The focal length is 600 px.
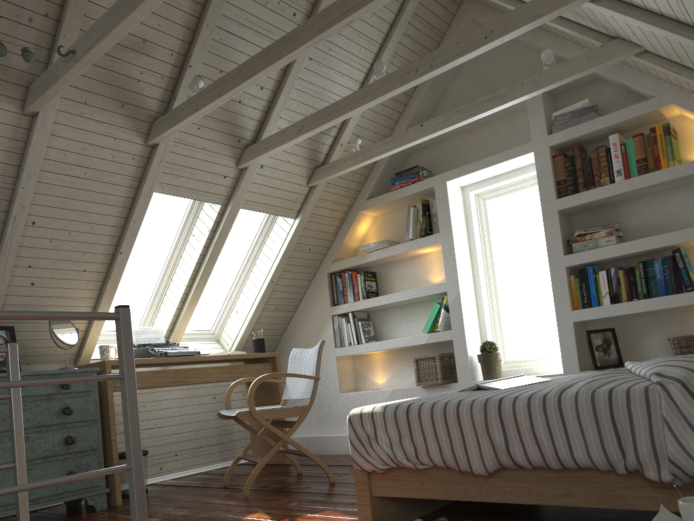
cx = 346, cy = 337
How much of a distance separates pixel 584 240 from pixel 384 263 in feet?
5.05

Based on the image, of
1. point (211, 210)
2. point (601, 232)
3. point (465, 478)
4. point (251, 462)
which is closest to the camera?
point (465, 478)

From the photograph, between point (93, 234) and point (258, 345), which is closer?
point (93, 234)

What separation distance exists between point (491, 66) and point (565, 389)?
301 cm

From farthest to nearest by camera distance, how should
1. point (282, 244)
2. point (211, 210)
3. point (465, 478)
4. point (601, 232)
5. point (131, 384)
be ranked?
point (282, 244) → point (211, 210) → point (601, 232) → point (465, 478) → point (131, 384)

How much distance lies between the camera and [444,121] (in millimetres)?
3316

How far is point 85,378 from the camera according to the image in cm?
157

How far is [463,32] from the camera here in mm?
3890

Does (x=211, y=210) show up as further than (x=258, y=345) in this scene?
No

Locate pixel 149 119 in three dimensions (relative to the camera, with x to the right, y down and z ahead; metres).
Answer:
(-1.00, -1.11, 3.03)

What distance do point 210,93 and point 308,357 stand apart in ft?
5.02

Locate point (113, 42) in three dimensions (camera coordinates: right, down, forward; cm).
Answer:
(-86, -109, 220)

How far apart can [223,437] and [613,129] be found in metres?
3.32

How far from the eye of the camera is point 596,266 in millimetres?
3387

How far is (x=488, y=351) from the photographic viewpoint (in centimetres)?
381

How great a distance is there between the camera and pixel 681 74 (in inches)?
103

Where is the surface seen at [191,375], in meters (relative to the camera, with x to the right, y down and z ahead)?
(-0.99, 0.24, 3.80)

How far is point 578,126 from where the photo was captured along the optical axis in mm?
3370

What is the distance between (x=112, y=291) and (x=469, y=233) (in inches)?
91.3

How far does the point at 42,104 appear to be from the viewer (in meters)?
2.58

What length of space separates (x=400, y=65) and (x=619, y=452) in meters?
3.14

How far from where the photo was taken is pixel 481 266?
13.2ft
